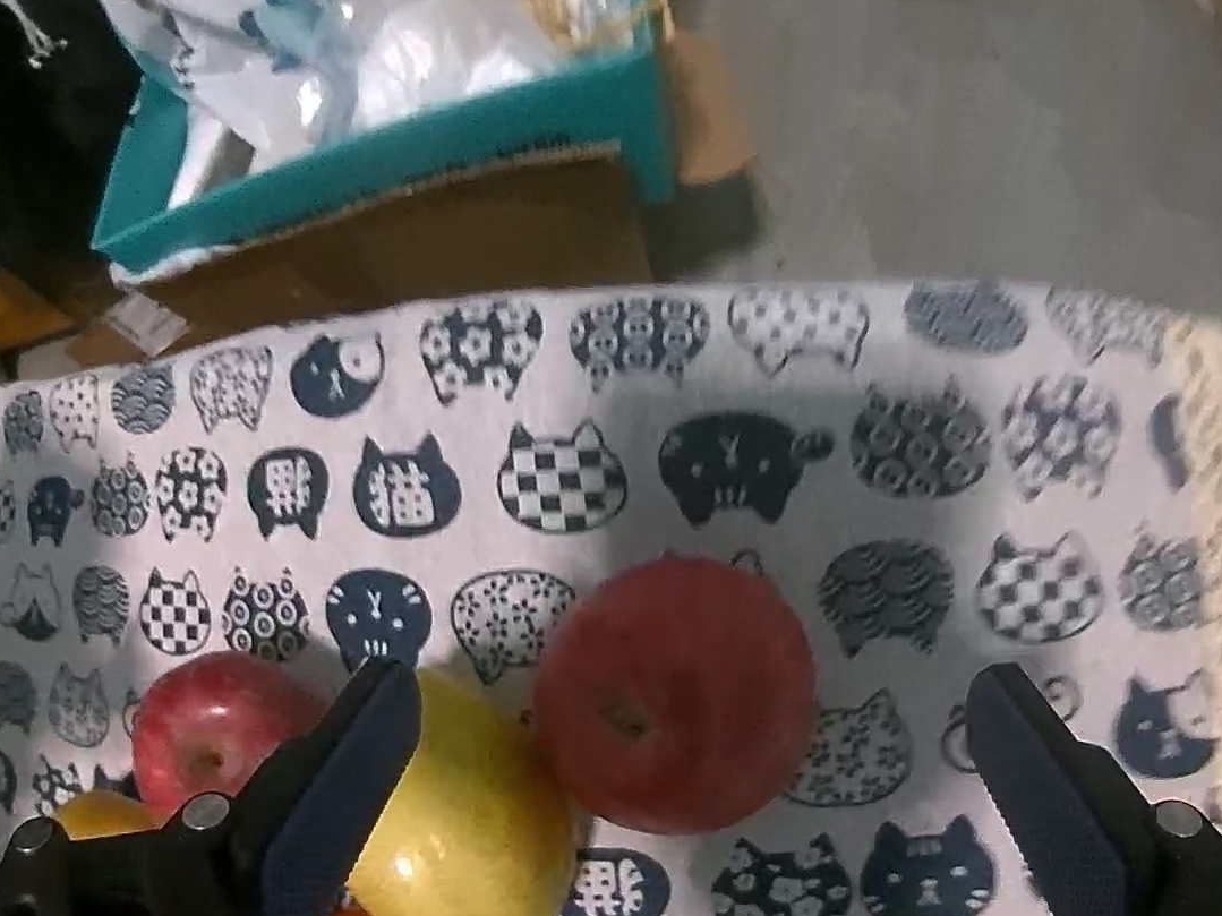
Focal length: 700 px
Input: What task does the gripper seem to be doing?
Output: Picking up fruit
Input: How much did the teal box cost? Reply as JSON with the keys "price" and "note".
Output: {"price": null, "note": "The photo can't show what the box cost."}
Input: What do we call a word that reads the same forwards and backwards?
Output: A word that reads the same in both directions is called a palindrome.
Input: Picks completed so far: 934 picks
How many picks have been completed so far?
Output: 934 picks
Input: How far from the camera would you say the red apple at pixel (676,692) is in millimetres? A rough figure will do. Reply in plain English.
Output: The red apple at pixel (676,692) appears at a camera distance of 146 millimeters.
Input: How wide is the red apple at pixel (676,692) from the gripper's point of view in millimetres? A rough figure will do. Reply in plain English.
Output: The width across the red apple at pixel (676,692) works out to 67 millimeters.
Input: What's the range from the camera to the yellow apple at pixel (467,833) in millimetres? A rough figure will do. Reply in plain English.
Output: The depth of the yellow apple at pixel (467,833) is 143 millimeters.
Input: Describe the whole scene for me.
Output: A dark two-fingered gripper is open above some red and yellow fruit on a white cloth printed with dark cat shapes. Beyond the cloth, a teal box holding clear plastic packaging sits by some brown cardboard, with a grey floor to the right.
